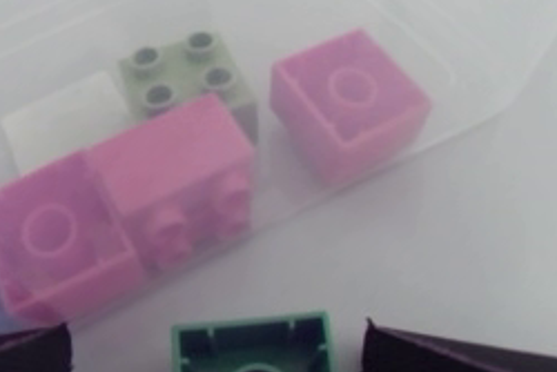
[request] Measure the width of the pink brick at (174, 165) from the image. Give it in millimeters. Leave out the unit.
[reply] 33
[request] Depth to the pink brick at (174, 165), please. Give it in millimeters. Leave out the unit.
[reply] 108
